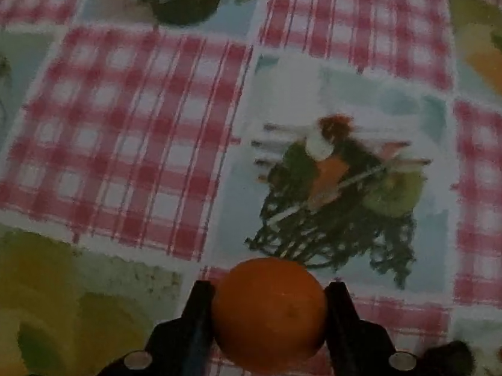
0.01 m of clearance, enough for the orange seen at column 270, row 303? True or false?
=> false
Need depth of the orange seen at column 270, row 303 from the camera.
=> 9.7 cm
